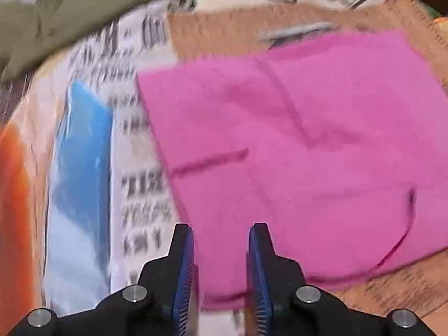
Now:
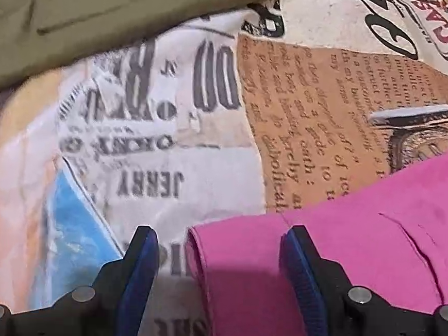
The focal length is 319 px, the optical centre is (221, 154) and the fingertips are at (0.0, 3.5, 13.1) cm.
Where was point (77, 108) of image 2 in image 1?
[79, 59]
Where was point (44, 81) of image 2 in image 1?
[56, 56]
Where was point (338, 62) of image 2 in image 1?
[235, 14]
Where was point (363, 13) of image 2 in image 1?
out of view
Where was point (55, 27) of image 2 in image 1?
[58, 28]
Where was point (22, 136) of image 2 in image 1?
[49, 74]
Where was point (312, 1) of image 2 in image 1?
out of view
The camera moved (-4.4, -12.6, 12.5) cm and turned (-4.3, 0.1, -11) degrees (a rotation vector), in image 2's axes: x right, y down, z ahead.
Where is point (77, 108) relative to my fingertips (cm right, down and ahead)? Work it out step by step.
Match in image 1: (79, 59)
Lens distortion: too large to triangulate
Depth ≈ 17.2 cm
Right of the camera ≈ -8.5 cm
Down from the camera ≈ -2.7 cm
Offset = (right, down, depth) - fingertips = (-8.5, -2.7, 17.2) - (0.0, 3.5, 13.1) = (-8.5, -6.2, 4.1) cm
If I closed now, would that point be between the fingertips? no
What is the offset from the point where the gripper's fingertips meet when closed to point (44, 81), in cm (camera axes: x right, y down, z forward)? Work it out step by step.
Match in image 1: (56, 56)
Lens distortion: too large to triangulate
Depth ≈ 20.0 cm
Right of the camera ≈ -12.8 cm
Down from the camera ≈ -5.3 cm
Offset = (right, down, depth) - fingertips = (-12.8, -5.3, 20.0) - (0.0, 3.5, 13.1) = (-12.8, -8.8, 6.9) cm
If I closed now, would that point be between the fingertips? no
